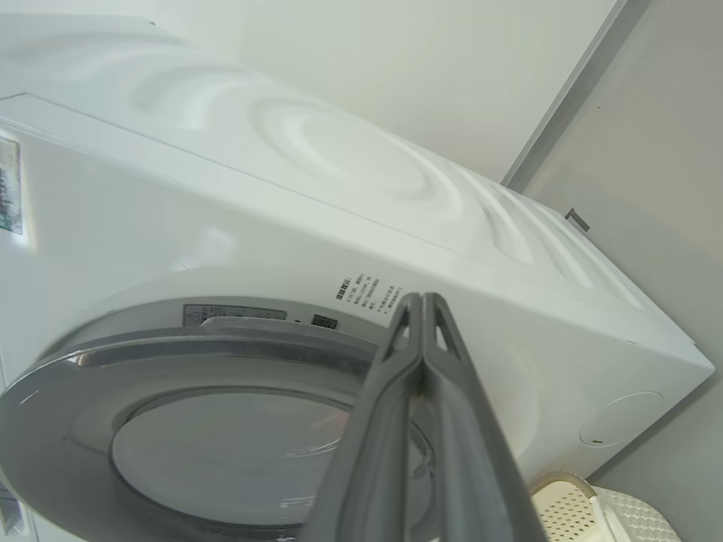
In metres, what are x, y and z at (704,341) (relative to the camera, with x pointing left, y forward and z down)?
(-0.425, 0.403, 0.086)

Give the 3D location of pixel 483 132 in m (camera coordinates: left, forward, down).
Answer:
(-0.260, 0.792, -0.300)

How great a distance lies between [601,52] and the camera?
691 millimetres

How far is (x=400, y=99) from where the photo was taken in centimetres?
77.2

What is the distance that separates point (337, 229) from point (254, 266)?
0.191 feet

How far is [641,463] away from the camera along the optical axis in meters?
0.422

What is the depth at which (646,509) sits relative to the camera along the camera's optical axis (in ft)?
1.130

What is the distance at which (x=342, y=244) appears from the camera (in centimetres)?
24.8

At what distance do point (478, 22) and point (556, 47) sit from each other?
0.522ft

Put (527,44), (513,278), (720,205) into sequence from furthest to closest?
1. (527,44)
2. (720,205)
3. (513,278)

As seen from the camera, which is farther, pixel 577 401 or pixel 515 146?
pixel 515 146

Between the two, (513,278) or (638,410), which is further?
(638,410)

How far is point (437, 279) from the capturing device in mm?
260

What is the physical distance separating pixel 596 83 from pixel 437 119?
34.8 cm

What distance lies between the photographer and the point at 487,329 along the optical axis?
287mm

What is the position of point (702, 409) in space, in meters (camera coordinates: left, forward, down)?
(-0.402, 0.378, 0.164)

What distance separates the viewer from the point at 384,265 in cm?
25.3

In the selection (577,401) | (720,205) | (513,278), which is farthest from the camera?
(720,205)

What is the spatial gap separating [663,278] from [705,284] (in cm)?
6.2

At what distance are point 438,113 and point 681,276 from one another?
1.778 ft

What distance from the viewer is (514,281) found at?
30.2 centimetres

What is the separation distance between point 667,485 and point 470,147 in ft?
2.274

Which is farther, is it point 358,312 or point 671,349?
point 671,349
